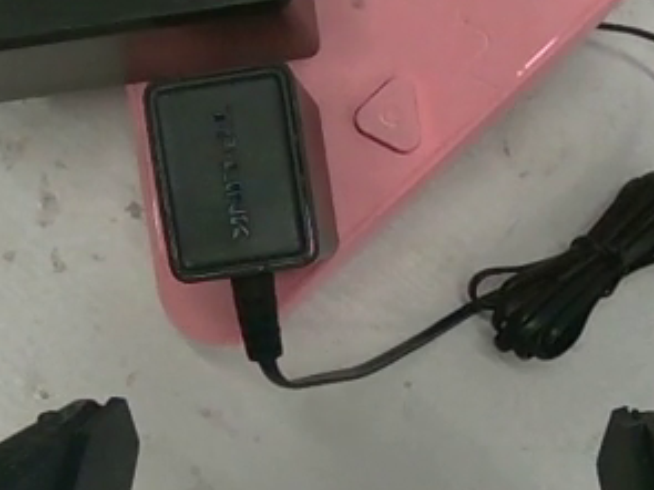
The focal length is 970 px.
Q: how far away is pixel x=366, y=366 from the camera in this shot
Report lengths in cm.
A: 24.7 centimetres
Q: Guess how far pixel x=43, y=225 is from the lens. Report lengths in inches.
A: 9.4 inches
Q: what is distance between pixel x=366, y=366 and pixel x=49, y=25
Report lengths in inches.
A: 4.7 inches
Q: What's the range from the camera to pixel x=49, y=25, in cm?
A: 16.9 centimetres
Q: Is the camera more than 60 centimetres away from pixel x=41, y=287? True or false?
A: false
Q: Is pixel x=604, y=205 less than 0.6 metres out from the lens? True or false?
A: true
